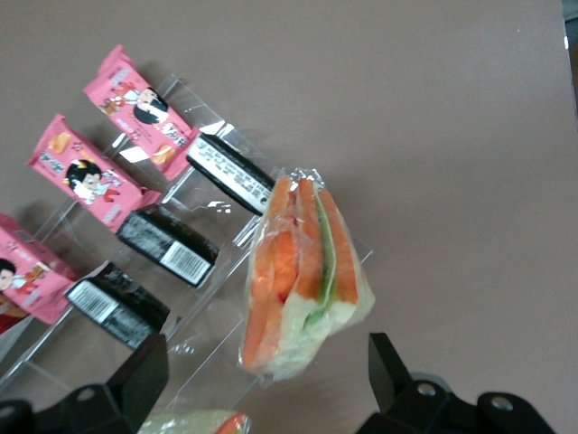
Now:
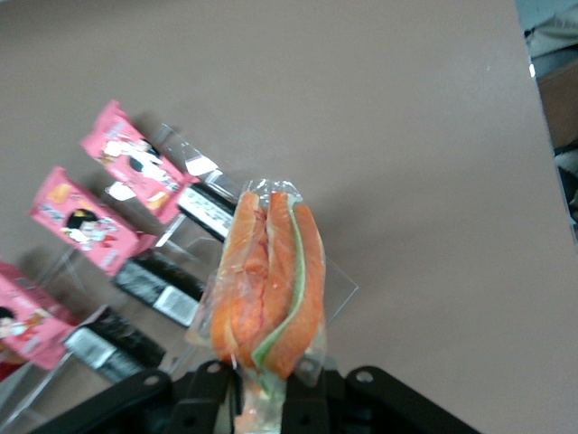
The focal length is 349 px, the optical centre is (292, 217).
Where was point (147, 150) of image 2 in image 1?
[153, 100]
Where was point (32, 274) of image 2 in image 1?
[31, 227]
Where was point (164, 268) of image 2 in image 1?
[171, 224]
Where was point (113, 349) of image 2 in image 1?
[116, 304]
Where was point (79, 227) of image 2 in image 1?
[80, 179]
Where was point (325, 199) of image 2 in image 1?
[337, 163]
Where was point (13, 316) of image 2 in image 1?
[13, 269]
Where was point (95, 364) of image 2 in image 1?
[98, 319]
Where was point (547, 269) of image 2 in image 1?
[559, 247]
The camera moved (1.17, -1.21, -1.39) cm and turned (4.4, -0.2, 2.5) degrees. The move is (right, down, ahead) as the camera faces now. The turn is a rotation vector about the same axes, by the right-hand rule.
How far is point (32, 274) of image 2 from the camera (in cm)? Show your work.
In image 1: (31, 227)
Lens distortion: small
Without the rotation = (31, 227) rotated by (-4.4, 0.2, -2.5) degrees = (32, 265)
Parallax in y = 265 - 274 = -9 px, too small to triangulate
Depth by eye ≈ 40.1 cm
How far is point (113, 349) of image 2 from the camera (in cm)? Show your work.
In image 1: (116, 304)
Lens distortion: small
Without the rotation = (116, 304) rotated by (-4.4, 0.2, -2.5) degrees = (118, 341)
Parallax in y = 341 - 349 = -8 px, too small to triangulate
Depth by eye ≈ 27.4 cm
